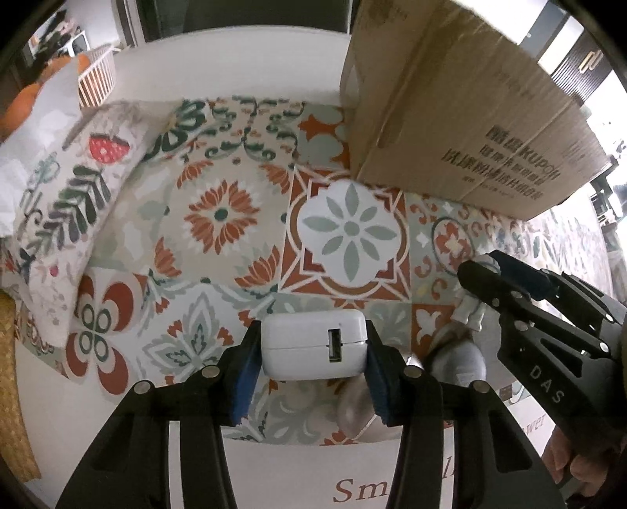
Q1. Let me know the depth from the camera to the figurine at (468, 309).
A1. 12.8 centimeters

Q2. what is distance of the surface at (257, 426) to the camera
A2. 12.3 centimeters

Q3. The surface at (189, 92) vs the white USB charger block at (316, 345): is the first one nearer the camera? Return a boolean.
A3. False

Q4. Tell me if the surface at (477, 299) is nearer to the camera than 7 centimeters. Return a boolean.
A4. False

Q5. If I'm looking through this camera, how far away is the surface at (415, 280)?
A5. 16.2 centimeters

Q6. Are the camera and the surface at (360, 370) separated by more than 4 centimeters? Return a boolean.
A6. True

